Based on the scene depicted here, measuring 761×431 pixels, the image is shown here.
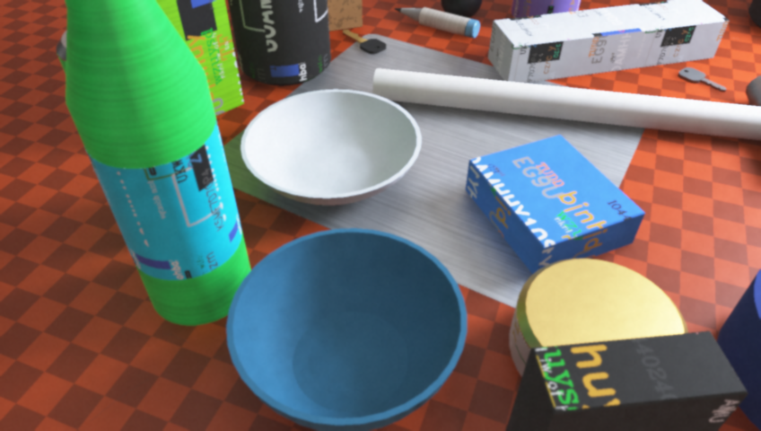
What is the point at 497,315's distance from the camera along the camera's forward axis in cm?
34.4

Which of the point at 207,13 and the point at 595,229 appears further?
the point at 207,13

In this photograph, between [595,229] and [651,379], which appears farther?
[595,229]

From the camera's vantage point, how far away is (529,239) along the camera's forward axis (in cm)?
35.6

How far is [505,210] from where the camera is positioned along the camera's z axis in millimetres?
374

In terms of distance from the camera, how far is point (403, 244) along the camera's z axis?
1.064 ft

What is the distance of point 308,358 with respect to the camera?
0.32 metres

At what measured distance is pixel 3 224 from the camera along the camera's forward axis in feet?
1.31

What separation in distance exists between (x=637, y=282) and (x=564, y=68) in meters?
0.27

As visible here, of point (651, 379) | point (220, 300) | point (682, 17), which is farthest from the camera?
point (682, 17)

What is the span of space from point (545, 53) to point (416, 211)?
206 mm

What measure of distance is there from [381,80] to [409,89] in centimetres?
2.4

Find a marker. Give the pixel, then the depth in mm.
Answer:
(442,21), 586 mm

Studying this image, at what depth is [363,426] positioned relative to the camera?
0.827 feet

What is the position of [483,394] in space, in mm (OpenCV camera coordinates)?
(53, 93, 307)

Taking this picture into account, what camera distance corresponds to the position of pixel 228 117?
0.49m

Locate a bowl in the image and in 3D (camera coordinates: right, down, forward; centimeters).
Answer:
(346, 329), at (-1.9, 6.3, 33.2)

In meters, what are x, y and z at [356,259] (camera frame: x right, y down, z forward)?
(-0.014, 0.025, 0.337)

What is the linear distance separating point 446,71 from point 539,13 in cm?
12.5
